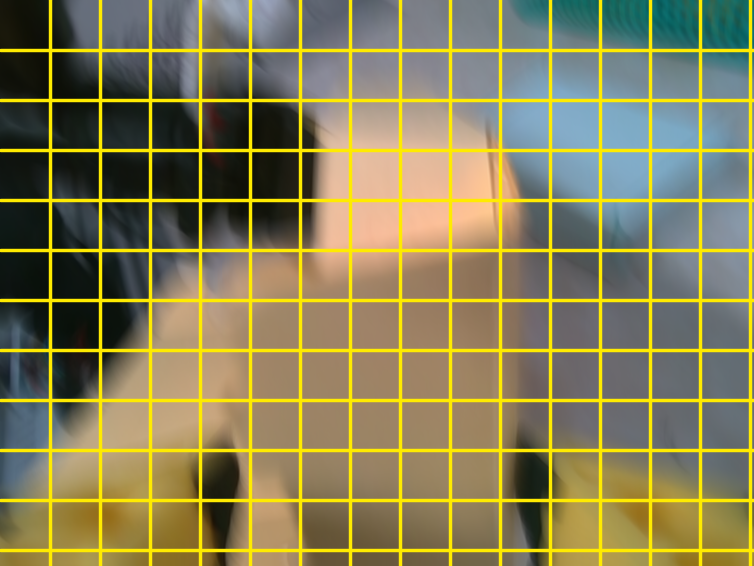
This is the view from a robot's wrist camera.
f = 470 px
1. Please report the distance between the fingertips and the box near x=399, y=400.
26mm
